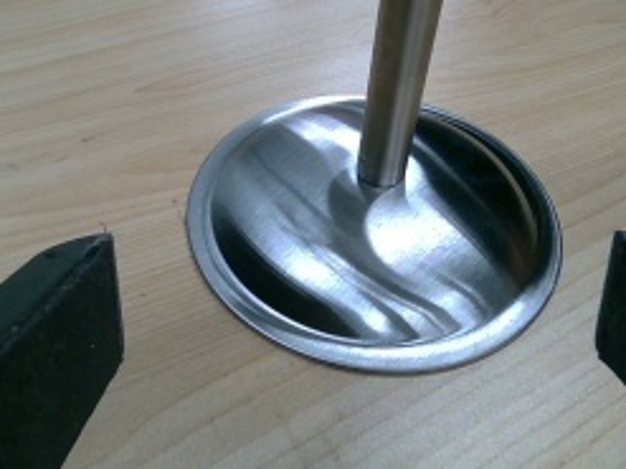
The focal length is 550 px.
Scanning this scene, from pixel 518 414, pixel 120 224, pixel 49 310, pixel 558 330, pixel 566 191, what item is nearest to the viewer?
pixel 49 310

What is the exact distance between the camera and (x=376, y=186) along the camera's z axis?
209mm

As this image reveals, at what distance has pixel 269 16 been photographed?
12.77 inches

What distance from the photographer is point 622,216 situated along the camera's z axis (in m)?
0.229

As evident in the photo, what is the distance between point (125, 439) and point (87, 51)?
21.7 cm

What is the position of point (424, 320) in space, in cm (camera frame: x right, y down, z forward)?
(3.8, 2.9, 18.7)

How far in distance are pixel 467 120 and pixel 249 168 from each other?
106 millimetres

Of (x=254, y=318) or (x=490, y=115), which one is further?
(x=490, y=115)

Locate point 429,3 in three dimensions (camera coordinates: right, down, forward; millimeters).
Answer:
(33, -66, 156)

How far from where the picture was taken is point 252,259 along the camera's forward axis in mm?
199

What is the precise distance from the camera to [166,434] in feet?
0.532

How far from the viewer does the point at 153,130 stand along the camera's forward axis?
252mm

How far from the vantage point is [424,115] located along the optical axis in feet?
0.851

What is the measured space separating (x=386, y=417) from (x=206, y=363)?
0.194 feet

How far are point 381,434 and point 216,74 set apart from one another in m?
0.198

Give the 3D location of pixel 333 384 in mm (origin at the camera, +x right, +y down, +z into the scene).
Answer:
(6, 47, 175)

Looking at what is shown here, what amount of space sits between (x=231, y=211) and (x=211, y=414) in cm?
7.9

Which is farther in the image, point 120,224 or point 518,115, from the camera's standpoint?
point 518,115

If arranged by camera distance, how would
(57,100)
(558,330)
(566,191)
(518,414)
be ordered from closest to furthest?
(518,414) < (558,330) < (566,191) < (57,100)

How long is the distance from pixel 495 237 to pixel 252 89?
0.140 metres

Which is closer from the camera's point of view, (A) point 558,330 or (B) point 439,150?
(A) point 558,330

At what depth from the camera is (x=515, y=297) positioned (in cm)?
19.5

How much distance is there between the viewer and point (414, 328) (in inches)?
7.29
